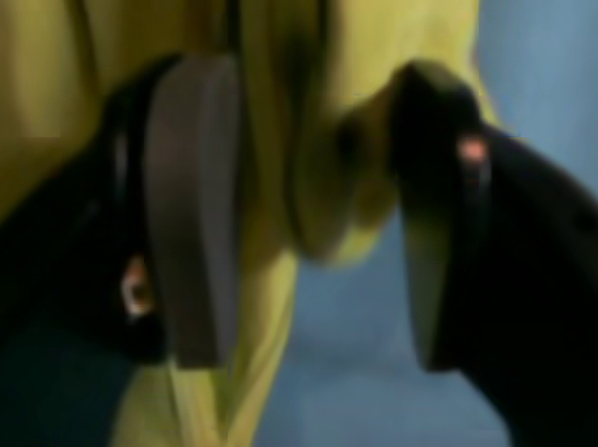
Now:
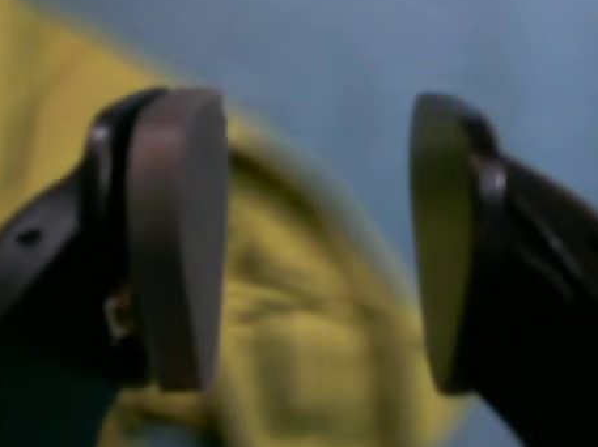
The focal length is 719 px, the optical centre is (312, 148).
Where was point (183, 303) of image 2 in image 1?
on the gripper
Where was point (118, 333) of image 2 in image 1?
on the gripper
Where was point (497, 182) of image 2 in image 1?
on the gripper
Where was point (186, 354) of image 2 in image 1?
on the gripper
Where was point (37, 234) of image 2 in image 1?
on the gripper
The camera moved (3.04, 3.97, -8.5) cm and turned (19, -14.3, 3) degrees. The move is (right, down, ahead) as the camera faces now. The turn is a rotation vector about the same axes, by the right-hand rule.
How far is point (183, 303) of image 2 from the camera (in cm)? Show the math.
In image 1: it moves with the camera, so can't triangulate
Estimated depth ≈ 8.7 cm
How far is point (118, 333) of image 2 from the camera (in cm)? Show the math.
In image 1: it moves with the camera, so can't triangulate
Estimated depth ≈ 9.1 cm
